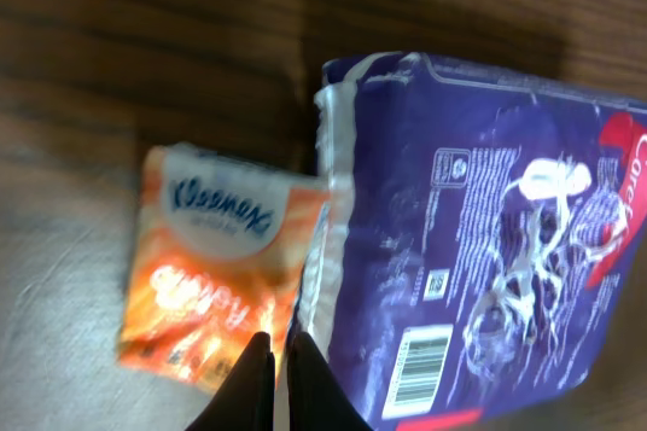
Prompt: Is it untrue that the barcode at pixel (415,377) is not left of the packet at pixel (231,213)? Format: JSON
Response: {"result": "no"}

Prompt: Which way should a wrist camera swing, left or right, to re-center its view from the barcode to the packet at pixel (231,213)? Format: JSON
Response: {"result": "left"}

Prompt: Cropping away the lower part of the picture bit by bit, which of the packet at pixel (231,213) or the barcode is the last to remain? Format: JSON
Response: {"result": "the packet"}

